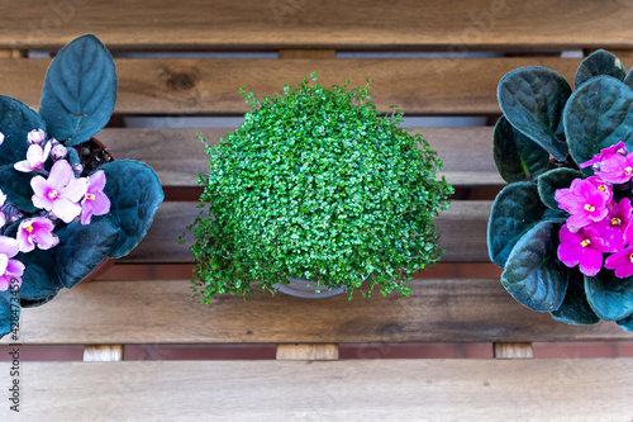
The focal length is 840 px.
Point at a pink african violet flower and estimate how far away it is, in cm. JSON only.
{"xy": [60, 191], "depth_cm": 60.3}
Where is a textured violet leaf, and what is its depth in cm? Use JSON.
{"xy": [536, 105], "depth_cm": 66.7}
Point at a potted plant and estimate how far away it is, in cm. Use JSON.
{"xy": [315, 198], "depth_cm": 64.0}
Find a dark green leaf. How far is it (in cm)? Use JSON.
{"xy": [79, 90], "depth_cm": 67.1}
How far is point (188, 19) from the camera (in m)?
0.800
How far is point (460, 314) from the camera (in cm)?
75.5
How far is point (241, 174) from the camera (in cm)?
65.7
